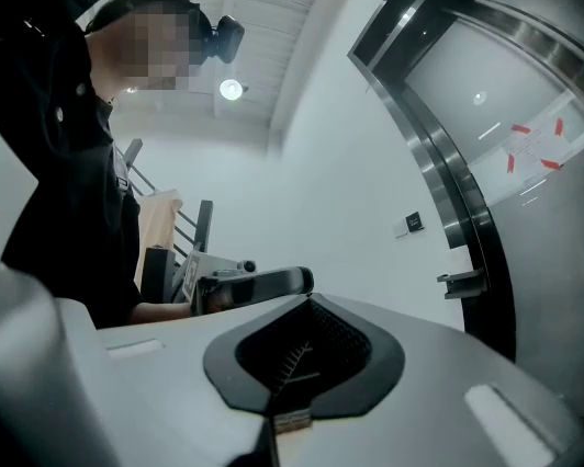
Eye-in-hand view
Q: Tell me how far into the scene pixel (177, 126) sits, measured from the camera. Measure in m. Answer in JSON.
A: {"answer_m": 3.69}
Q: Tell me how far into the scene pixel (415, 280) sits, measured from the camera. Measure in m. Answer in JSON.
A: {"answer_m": 0.71}
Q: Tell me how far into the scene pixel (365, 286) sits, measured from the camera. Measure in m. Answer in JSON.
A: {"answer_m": 1.08}
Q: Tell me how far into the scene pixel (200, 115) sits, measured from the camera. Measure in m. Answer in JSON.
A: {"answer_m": 3.98}
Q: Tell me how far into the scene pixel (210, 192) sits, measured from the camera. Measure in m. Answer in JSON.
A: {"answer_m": 3.54}
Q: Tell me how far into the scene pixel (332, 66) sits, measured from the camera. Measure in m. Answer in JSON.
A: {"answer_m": 1.73}
